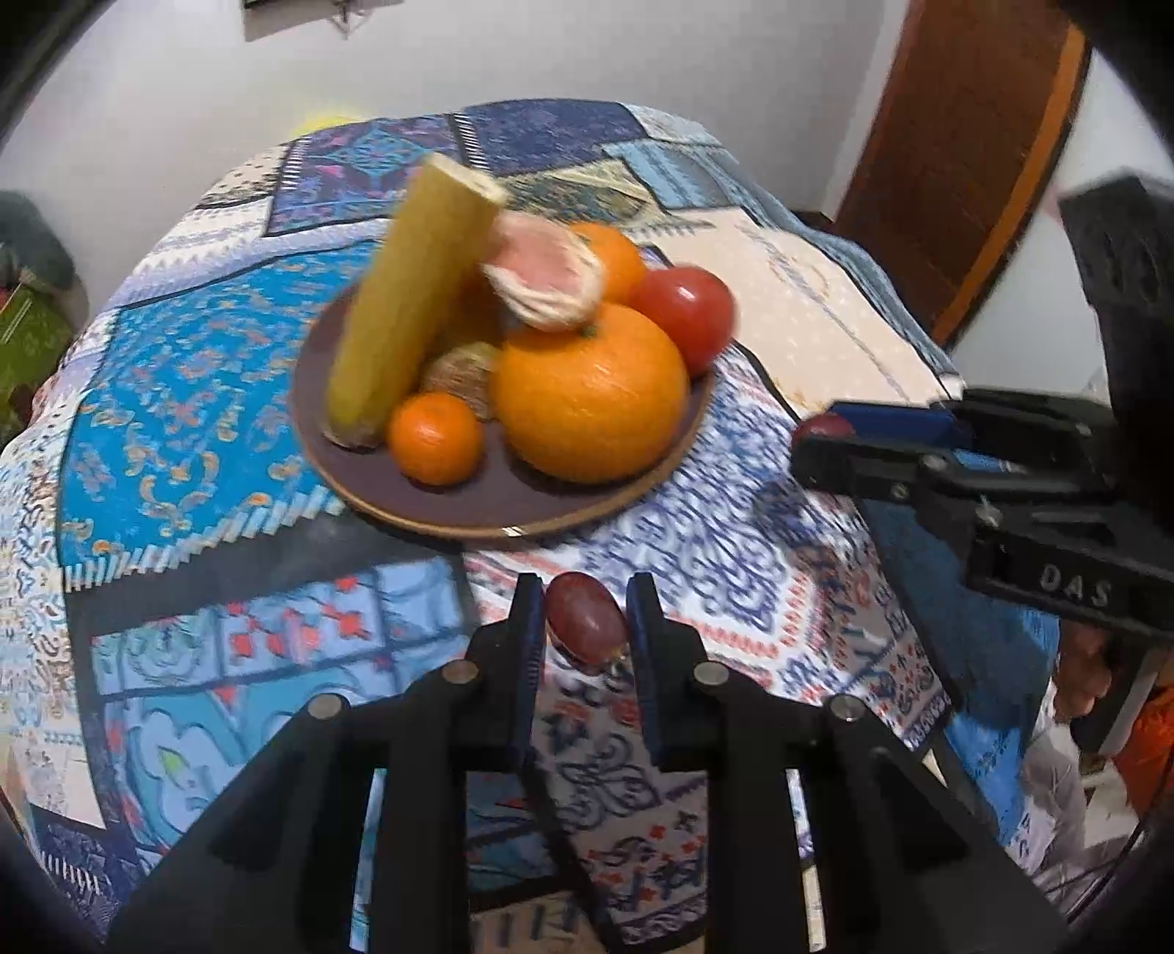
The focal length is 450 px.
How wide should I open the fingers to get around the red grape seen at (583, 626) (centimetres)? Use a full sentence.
Measured across, the red grape seen at (583, 626) comes to 2.8 cm.
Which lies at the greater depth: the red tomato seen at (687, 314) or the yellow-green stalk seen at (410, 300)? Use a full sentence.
Checking the red tomato seen at (687, 314) against the yellow-green stalk seen at (410, 300), the farther from the camera turns out to be the red tomato.
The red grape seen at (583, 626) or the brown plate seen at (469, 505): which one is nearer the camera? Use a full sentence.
Between the red grape seen at (583, 626) and the brown plate seen at (469, 505), the lens is nearest to the red grape.
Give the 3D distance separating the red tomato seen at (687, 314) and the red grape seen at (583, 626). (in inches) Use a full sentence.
The direct distance between the red tomato seen at (687, 314) and the red grape seen at (583, 626) works out to 4.8 in.
